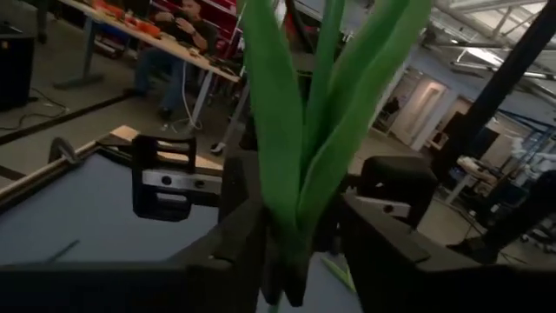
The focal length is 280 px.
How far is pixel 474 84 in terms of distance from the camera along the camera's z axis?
15.676ft

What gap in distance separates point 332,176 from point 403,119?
18.454ft

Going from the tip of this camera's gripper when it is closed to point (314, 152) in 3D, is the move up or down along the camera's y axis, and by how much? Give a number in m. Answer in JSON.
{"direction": "up", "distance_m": 0.021}

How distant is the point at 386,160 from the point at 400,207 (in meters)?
0.03

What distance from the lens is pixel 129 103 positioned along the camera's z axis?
298.5 centimetres

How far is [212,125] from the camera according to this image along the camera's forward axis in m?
3.36

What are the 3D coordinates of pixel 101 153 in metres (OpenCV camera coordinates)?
(-0.408, -0.013, 0.638)

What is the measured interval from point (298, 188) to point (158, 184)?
0.12 metres

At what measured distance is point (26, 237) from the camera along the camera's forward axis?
1.324ft

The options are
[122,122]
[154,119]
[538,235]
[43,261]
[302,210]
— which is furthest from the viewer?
[538,235]

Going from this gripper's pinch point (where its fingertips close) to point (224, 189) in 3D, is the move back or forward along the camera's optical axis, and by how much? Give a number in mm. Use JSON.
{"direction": "forward", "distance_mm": 55}

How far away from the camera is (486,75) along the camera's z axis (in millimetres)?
4712

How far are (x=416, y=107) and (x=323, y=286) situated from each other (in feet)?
17.10

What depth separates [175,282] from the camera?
0.04 metres

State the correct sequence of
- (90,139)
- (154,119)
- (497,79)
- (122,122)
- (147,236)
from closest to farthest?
(147,236) → (497,79) → (90,139) → (122,122) → (154,119)

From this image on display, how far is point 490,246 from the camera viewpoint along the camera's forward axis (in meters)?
0.70

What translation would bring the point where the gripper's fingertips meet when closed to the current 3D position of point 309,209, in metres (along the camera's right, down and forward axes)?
(0.000, -0.002, -0.013)

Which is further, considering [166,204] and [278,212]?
[166,204]

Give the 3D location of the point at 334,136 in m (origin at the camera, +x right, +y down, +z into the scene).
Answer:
(0.017, -0.007, 0.087)

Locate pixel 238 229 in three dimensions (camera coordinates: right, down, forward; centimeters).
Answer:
(-1.1, 1.9, 7.4)

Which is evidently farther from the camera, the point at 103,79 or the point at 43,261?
the point at 103,79

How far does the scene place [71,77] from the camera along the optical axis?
2877 mm

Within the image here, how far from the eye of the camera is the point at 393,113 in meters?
5.25

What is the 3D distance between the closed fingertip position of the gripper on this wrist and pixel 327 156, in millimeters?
29

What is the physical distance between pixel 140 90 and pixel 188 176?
11.416ft

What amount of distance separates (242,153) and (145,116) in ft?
10.06

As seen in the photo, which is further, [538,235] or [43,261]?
[538,235]
